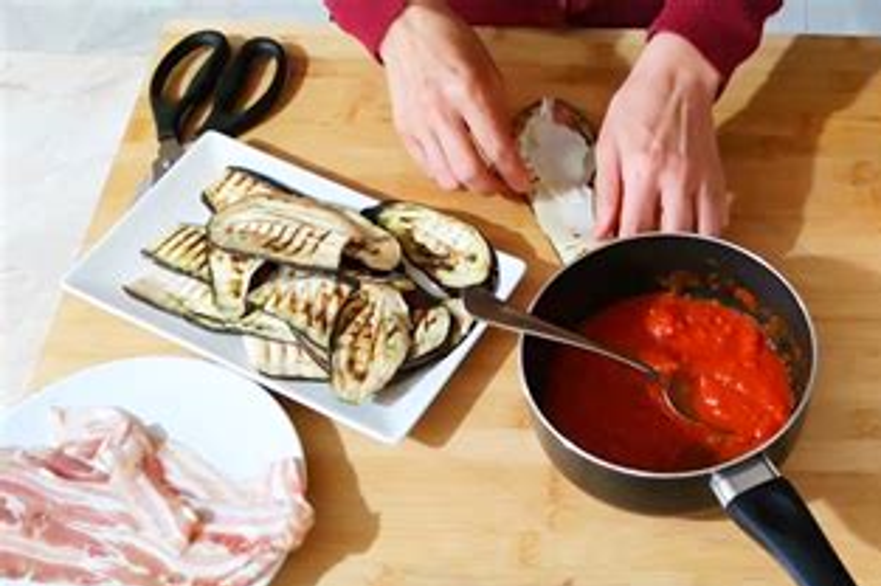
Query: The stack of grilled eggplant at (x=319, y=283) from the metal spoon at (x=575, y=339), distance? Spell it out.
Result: Eighteen centimetres.
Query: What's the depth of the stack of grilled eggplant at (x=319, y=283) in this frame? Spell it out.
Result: One hundred twenty-eight centimetres.
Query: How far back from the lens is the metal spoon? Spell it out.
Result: One hundred twenty-three centimetres.
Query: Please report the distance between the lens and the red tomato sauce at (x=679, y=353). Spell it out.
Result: One hundred twenty-six centimetres.
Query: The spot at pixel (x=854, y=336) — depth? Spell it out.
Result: One hundred thirty-three centimetres.
